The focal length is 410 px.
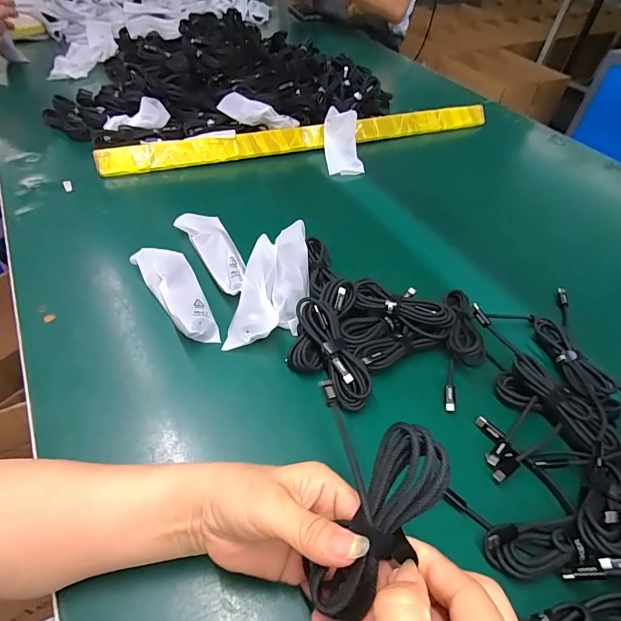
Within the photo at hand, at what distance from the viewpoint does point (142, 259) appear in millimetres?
474

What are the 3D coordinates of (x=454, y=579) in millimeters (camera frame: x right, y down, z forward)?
(63, 118, 177)

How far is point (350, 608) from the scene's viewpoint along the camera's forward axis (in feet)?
0.72

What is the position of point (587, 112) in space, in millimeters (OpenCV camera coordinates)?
(1339, -958, 1962)

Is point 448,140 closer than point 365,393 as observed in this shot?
No

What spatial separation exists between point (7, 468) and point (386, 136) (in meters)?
0.77

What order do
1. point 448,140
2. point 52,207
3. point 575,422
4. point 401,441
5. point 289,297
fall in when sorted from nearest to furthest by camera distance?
1. point 401,441
2. point 575,422
3. point 289,297
4. point 52,207
5. point 448,140

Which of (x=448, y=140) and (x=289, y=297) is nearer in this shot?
(x=289, y=297)

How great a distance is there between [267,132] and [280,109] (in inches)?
2.18

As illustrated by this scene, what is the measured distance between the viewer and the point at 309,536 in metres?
0.21

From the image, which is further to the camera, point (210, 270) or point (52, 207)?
point (52, 207)

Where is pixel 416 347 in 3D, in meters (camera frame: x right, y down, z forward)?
(0.110, 0.038, 0.422)

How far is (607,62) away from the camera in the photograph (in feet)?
6.14

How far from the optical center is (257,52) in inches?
33.46

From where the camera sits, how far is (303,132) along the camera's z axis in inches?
28.37

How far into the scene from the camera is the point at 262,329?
16.23 inches

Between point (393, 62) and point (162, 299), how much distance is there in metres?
1.17

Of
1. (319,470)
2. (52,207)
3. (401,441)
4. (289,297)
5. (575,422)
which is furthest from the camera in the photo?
(52,207)

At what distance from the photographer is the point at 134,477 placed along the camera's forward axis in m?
0.27

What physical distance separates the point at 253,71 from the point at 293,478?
855 mm

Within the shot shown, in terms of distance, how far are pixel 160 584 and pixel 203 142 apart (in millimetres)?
606

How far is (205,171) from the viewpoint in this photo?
2.209ft

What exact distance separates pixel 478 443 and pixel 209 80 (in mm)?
810
